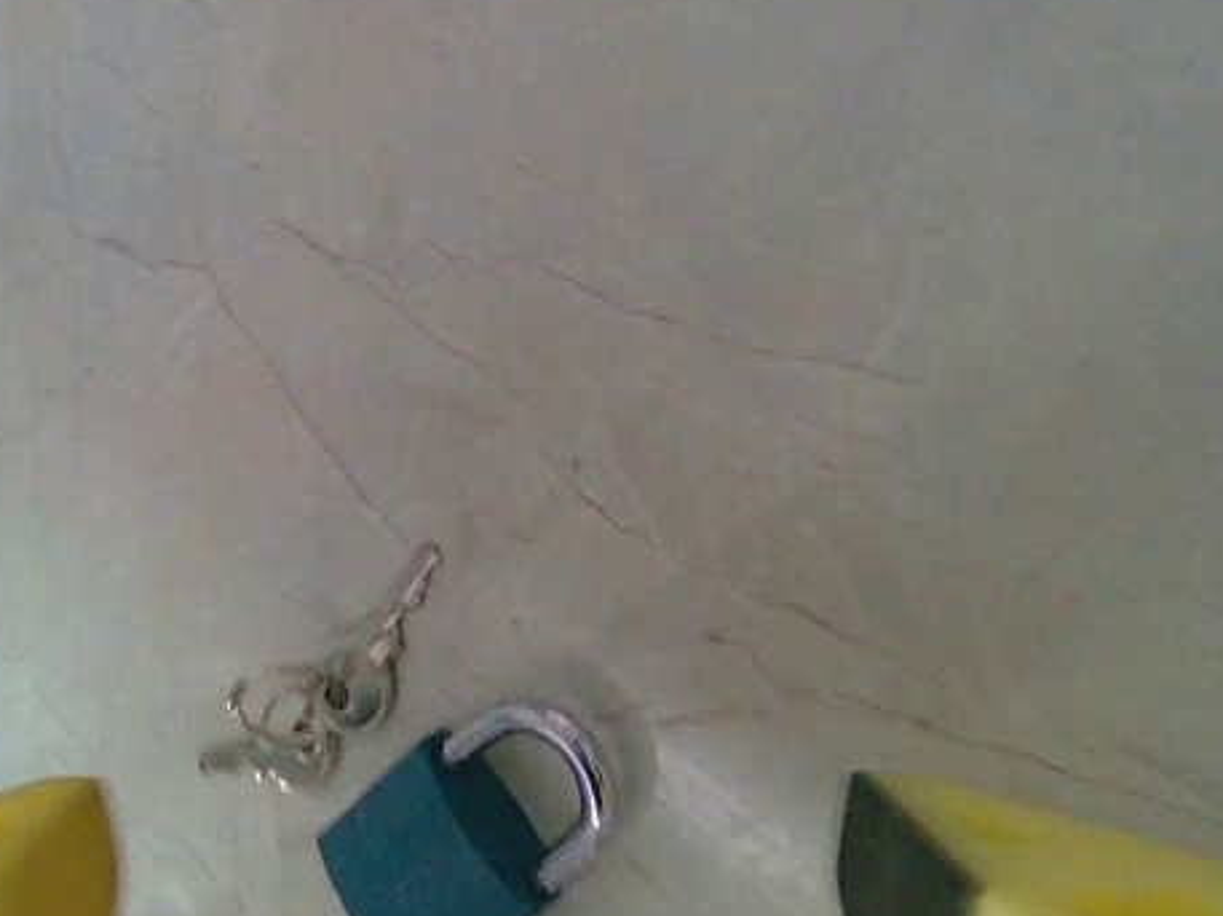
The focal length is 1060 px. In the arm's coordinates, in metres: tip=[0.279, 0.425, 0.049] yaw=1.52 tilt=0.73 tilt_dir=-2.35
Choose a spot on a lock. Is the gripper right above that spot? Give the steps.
Lock: at (442, 861)
Spot straight below the gripper: (641, 739)
Error right in the image ≈ -0.022 m
Error up in the image ≈ -0.015 m
Image right, in the arm's axes = (cos(yaw), sin(yaw)) = (cos(1.52), sin(1.52)) = (0.051, 0.999)
Image up, in the arm's axes = (-sin(yaw), cos(yaw)) = (-0.999, 0.051)
Move = error right × image right + error up × image up = -0.022 × (0.051, 0.999) + (-0.015) × (-0.999, 0.051) = (0.014, -0.023) m
Target = tip + move = (0.279, 0.425) + (0.014, -0.023) = (0.293, 0.402) m
Distance to move = √(0.014² + (-0.023)²) = 0.027 m
Lined up (within 0.02 m)? 0.027 ≥ 0.02, so no
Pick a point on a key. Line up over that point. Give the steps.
Key: at (319, 692)
Spot straight below the gripper: (641, 739)
Error right in the image ≈ -0.048 m
Error up in the image ≈ 0.001 m
Image right, in the arm's axes = (cos(yaw), sin(yaw)) = (cos(1.52), sin(1.52)) = (0.051, 0.999)
Image up, in the arm's axes = (-sin(yaw), cos(yaw)) = (-0.999, 0.051)
Move = error right × image right + error up × image up = -0.048 × (0.051, 0.999) + 0.001 × (-0.999, 0.051) = (-0.003, -0.048) m
Target = tip + move = (0.279, 0.425) + (-0.003, -0.048) = (0.276, 0.377) m
Distance to move = √((-0.003)² + (-0.048)²) = 0.048 m
Lined up before moving (within 0.02 m)? 0.048 ≥ 0.02, so no
